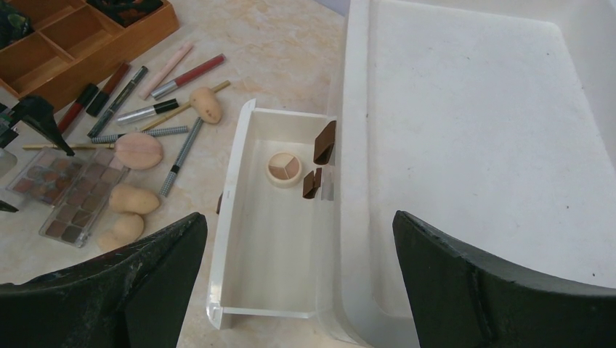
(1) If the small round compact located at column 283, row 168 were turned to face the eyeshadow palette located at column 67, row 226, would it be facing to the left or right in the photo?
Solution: Left.
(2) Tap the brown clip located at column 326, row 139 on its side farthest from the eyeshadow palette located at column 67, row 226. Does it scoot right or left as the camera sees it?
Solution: Left.
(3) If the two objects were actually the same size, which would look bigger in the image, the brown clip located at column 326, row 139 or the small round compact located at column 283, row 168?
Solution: The brown clip.
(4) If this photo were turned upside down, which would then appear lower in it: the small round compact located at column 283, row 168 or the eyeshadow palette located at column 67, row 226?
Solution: The small round compact.
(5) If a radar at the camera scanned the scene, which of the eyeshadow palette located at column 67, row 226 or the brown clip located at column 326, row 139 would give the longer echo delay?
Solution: The eyeshadow palette.
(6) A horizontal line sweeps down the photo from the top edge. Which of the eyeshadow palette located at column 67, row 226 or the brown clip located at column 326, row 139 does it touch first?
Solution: The brown clip.
